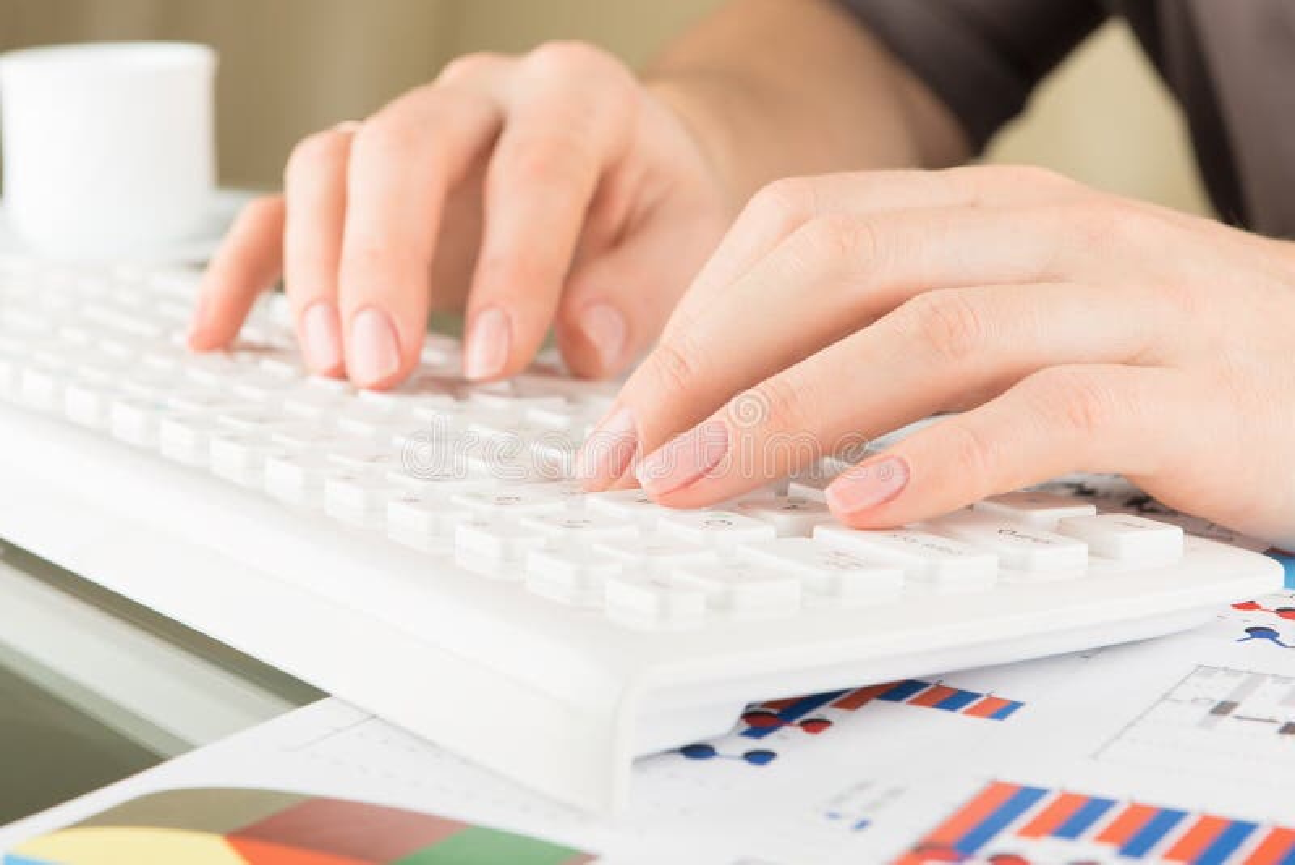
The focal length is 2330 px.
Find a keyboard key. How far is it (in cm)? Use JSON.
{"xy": [918, 554], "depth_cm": 31.3}
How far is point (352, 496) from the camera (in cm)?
33.1
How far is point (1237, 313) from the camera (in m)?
0.38
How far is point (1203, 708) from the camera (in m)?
0.31
